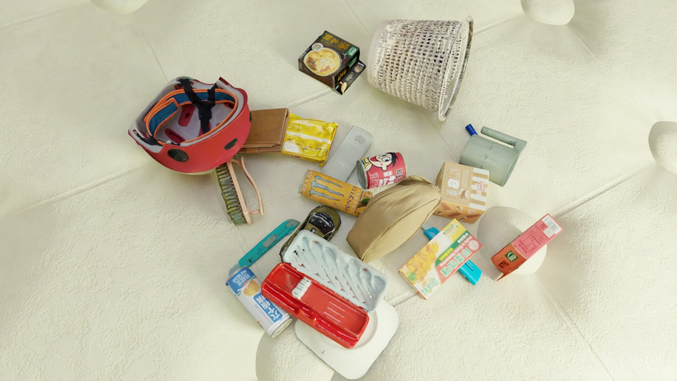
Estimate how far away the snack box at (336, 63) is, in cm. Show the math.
Opposite edges: (308, 47), (358, 76)
Real span: about 13.7 cm
Apparent span = sqrt((358 - 308)^2 + (76 - 47)^2) = 58 px
Focal length: about 490 px
Distance = focal length * real span / apparent span = 490 * 13.7 / 58 = 115.7 cm
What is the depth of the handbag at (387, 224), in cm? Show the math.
Opposite edges: (355, 254), (428, 181)
Real span: about 19.4 cm
Apparent span = sqrt((428 - 355)^2 + (254 - 181)^2) = 103 px
Distance = focal length * real span / apparent span = 490 * 19.4 / 103 = 92.3 cm
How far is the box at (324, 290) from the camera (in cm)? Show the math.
Opposite edges: (270, 271), (366, 328)
Real span: about 20.5 cm
Apparent span = sqrt((366 - 270)^2 + (328 - 271)^2) = 112 px
Distance = focal length * real span / apparent span = 490 * 20.5 / 112 = 89.7 cm
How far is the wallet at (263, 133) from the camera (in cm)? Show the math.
Opposite edges: (237, 152), (288, 109)
Real span: about 14.3 cm
Apparent span = sqrt((288 - 237)^2 + (152 - 109)^2) = 67 px
Distance = focal length * real span / apparent span = 490 * 14.3 / 67 = 104.6 cm
